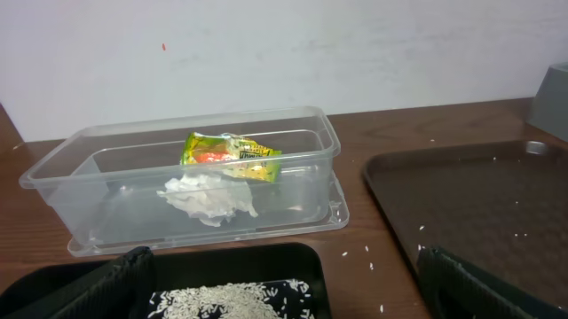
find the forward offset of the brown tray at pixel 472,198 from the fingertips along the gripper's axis Approximately 22.6 cm
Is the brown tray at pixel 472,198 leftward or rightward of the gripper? Right
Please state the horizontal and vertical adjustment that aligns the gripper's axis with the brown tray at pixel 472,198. Right 23.1 cm; down 12.7 cm
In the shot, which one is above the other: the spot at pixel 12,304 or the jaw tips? The jaw tips
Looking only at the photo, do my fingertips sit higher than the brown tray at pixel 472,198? No
